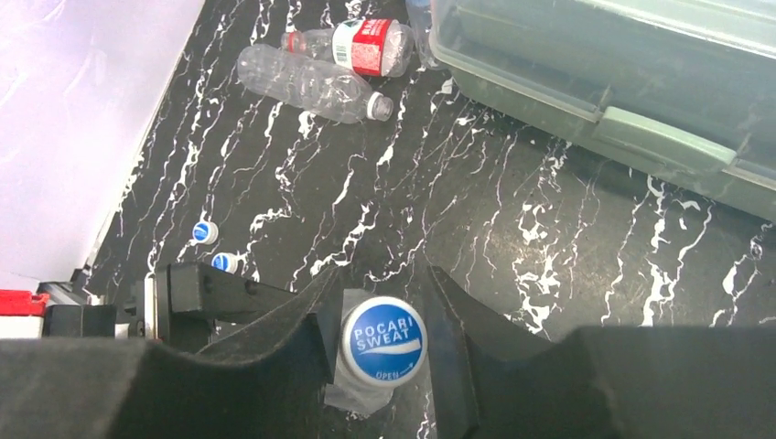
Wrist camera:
**Starting at the camera, which would the arm touch after the longer straight move, the blue cap at column 383, row 331 or the plain bottle at column 311, row 43?**
The plain bottle

**If the blue cap at column 383, row 331 and the plain bottle at column 311, row 43 swapped places, would the blue cap at column 383, row 331 look smaller to the camera afterward?**
Yes

**Cropping away the lower part of the picture bit by bit, which of the blue cap at column 383, row 331 or the plain bottle at column 311, row 43 is the last to remain?**
The plain bottle

